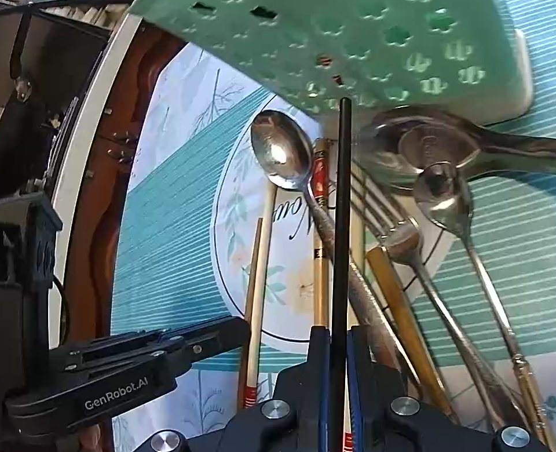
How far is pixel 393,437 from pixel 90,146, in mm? About 795 millimetres apart.
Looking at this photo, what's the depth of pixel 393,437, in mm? Approximately 71 millimetres.
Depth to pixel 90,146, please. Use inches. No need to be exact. About 27 inches from the camera.
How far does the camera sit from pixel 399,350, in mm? 166 millimetres or so.
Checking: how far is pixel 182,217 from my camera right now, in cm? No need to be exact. It's about 40 centimetres away.
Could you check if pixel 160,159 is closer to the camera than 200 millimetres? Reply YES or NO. NO
